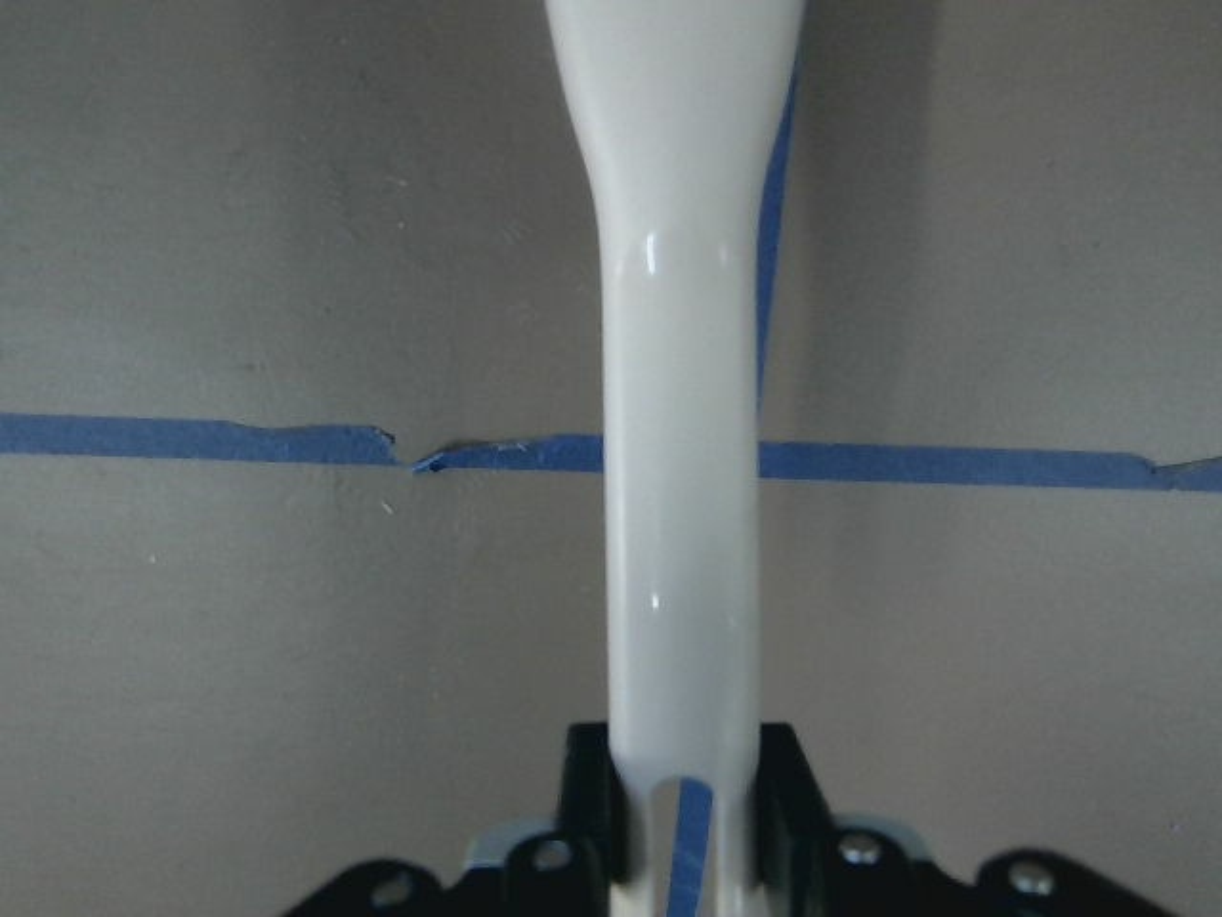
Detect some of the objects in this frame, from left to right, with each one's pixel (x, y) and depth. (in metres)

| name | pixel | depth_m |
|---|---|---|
| blue tape | [20, 432] | 0.209 |
| blue tape | [566, 451] | 0.216 |
| blue tape | [690, 849] | 0.249 |
| blue tape | [768, 243] | 0.200 |

